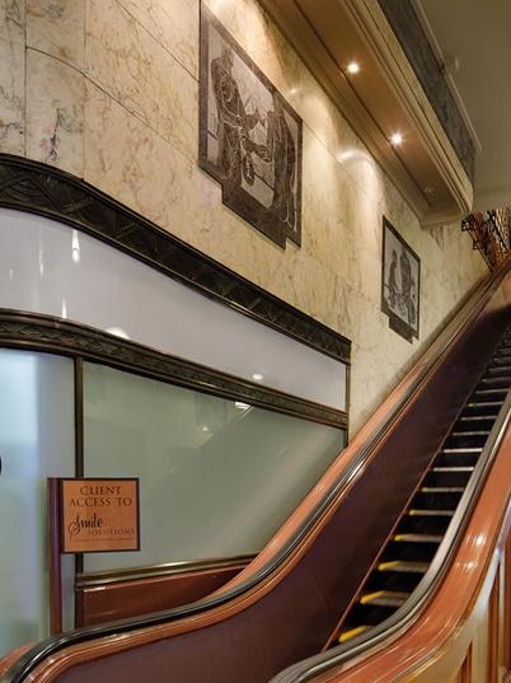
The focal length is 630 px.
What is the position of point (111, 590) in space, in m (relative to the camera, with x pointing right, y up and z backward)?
(-0.59, -1.03, -2.51)

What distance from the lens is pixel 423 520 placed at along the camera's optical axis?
413 cm

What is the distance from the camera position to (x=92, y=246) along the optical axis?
267 cm

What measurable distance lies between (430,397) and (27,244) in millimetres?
3449

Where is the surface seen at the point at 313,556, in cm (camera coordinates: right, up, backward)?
(30, -111, -313)

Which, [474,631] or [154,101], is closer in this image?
[474,631]

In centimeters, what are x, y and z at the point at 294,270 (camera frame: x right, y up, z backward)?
(26, 47, -432)

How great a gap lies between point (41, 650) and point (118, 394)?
118 cm

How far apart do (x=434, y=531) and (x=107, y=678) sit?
8.89ft

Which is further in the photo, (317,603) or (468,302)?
(468,302)

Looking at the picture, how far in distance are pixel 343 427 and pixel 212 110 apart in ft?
8.14

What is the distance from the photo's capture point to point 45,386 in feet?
7.98

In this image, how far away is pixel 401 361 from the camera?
20.2ft

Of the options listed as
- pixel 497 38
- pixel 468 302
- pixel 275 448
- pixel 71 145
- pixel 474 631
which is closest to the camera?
pixel 474 631

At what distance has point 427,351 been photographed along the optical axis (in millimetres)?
6414

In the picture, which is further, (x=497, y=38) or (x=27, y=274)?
(x=497, y=38)

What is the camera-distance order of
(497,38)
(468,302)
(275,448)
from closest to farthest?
(275,448) < (497,38) < (468,302)

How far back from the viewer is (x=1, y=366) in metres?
2.38

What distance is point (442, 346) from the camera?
5.59 metres

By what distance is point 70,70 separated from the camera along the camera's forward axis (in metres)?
2.68

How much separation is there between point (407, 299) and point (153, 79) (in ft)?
12.7

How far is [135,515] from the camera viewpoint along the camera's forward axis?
8.11 feet

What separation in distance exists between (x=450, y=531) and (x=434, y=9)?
13.9 ft
